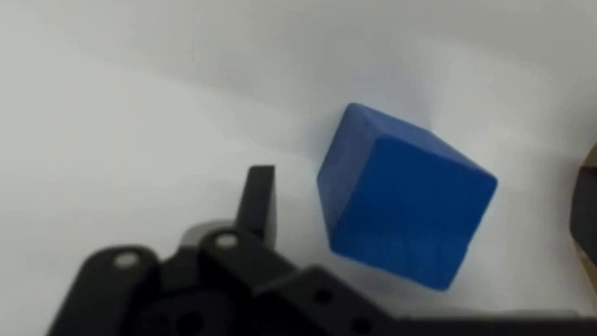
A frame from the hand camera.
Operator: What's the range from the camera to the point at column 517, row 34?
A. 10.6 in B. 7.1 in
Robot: B
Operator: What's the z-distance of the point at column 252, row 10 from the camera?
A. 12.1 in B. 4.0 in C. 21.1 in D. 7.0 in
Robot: D
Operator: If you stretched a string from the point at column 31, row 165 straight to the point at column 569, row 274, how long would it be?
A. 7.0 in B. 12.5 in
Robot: A
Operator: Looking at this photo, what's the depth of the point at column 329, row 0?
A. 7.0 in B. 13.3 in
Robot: A
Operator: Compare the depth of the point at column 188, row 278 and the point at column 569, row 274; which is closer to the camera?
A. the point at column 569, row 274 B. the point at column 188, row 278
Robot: B
